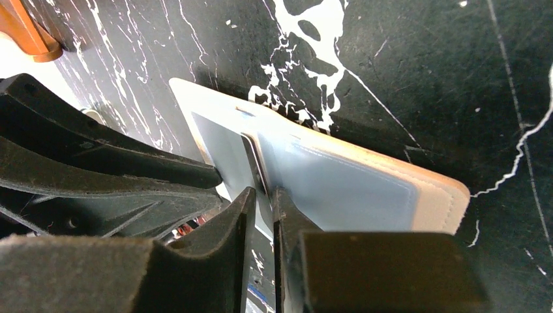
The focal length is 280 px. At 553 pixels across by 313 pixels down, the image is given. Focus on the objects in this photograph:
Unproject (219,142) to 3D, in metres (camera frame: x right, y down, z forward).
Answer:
(-0.035, -0.010, 0.170)

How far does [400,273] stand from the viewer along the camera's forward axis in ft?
0.102

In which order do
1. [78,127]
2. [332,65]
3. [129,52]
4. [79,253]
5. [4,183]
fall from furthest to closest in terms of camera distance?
[129,52] → [78,127] → [4,183] → [332,65] → [79,253]

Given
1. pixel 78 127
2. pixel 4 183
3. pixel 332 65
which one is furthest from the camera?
pixel 78 127

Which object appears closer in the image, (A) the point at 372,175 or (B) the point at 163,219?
(A) the point at 372,175

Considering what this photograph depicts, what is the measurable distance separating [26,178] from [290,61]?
123mm

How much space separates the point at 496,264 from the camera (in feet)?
0.297

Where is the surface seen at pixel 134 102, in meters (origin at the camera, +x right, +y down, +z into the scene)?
(-0.141, -0.057, 0.278)

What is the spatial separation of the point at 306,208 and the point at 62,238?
11.7cm

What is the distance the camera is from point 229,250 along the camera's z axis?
7.2cm

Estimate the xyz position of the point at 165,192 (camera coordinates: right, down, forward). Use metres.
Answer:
(-0.062, 0.018, 0.158)

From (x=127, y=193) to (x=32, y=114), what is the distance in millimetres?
61

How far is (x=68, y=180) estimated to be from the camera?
0.438 feet

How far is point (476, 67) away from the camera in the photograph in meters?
0.066

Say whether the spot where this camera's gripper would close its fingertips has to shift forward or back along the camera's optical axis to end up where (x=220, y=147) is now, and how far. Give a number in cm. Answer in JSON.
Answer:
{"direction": "forward", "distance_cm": 2.4}

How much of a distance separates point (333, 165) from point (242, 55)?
0.062 metres

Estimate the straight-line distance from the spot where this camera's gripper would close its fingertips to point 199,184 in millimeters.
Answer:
59

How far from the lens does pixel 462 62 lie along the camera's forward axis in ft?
0.222

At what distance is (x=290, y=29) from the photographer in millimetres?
98

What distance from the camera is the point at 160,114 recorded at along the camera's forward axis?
0.241 m

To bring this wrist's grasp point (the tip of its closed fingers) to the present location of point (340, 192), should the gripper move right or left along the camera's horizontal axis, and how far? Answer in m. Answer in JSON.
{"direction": "right", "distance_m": 0.035}

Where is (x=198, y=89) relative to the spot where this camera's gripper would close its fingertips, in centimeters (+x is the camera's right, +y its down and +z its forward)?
(-3.6, -5.7, 1.0)

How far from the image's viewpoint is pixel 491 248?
3.49 inches

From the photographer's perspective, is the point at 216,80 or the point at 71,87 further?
the point at 71,87

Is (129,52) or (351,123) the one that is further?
(129,52)

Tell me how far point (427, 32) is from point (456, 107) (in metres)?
0.021
